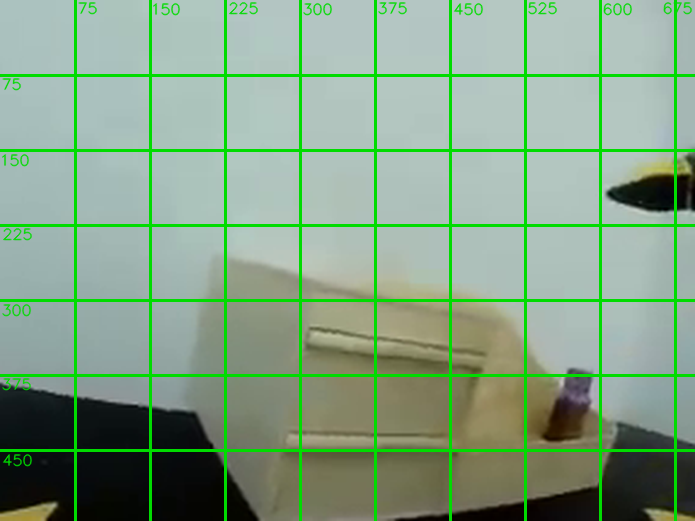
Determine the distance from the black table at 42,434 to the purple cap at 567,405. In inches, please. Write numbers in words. seventeen inches
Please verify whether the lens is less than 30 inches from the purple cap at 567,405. yes
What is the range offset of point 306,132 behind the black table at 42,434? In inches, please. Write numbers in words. seven inches
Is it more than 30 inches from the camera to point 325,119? no
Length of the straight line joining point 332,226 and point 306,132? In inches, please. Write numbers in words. four inches
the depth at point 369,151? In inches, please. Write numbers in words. twenty inches
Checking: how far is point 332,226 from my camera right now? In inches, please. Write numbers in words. twenty inches
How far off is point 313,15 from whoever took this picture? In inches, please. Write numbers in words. nineteen inches
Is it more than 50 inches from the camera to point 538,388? no
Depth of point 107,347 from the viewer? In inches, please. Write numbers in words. sixteen inches
